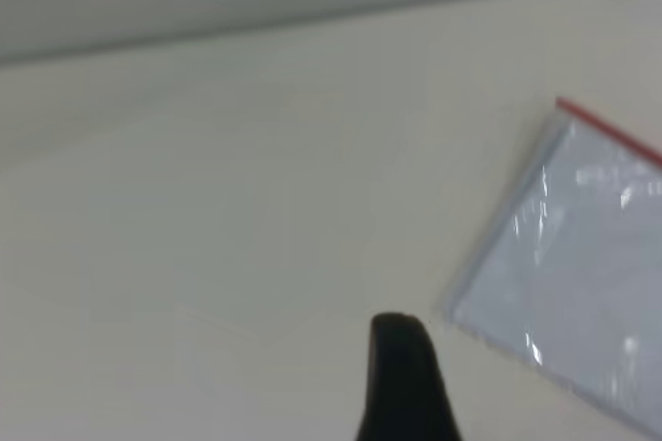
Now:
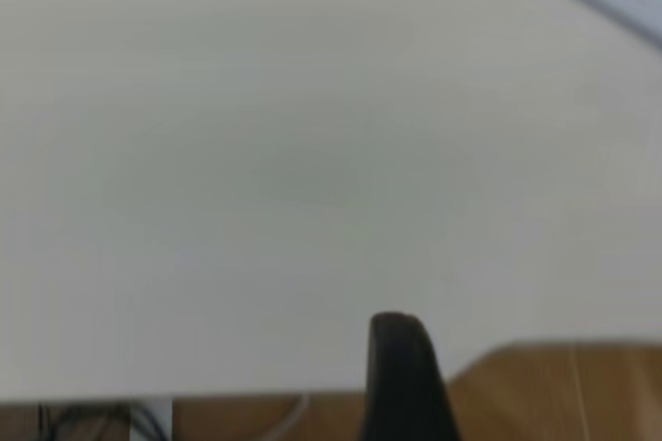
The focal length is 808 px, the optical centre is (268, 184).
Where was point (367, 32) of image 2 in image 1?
[339, 401]
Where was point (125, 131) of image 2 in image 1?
out of view
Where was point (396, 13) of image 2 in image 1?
[360, 382]
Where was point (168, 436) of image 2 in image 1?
out of view
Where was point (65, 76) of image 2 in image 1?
out of view
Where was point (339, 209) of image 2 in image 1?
out of view
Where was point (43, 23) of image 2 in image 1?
[84, 423]
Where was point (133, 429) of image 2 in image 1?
out of view
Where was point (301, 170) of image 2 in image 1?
out of view
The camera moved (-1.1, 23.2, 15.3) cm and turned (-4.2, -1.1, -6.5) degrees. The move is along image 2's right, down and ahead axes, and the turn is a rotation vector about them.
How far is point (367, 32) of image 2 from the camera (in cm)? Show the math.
Match in image 1: (339, 401)
Lens distortion: small
With the camera's turn undone = (339, 401) rotated by (4.2, 1.1, 6.5) degrees = (332, 346)
Parallax in y = 346 - 32 = 314 px
Pixels from centre = 346 - 184 = 162 px
Depth = (focal length × move down - pixels from centre × move ahead) / parallax = (808 × 23.2 - 162 × 15.3) / 314 = (18745.6 - 2478.6) / 314 = 16267 / 314 = 51.8 cm
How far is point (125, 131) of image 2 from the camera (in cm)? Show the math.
Match in image 1: out of view, so can't triangulate
Depth by eye ≈ 49.7 cm
